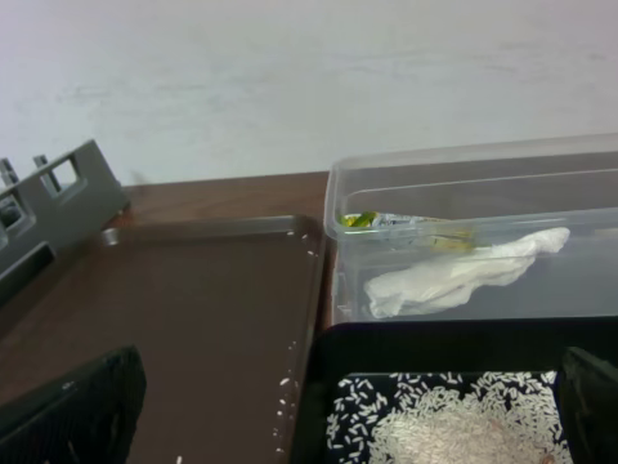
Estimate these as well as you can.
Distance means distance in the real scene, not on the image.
point-to-point distance the spot at pixel <41, 81>–the spot at pixel <552, 179> - 66.8 cm
the spot at pixel <41, 81> distance to camera - 61.5 cm
the spot at pixel <448, 128> range from camera - 56.1 cm
the spot at pixel <552, 179> depth - 36.3 cm
the spot at pixel <135, 337> camera distance - 36.6 cm
camera-to-spot at pixel <607, 446> distance - 7.6 cm
the spot at pixel <258, 282> distance from viewpoint - 40.5 cm
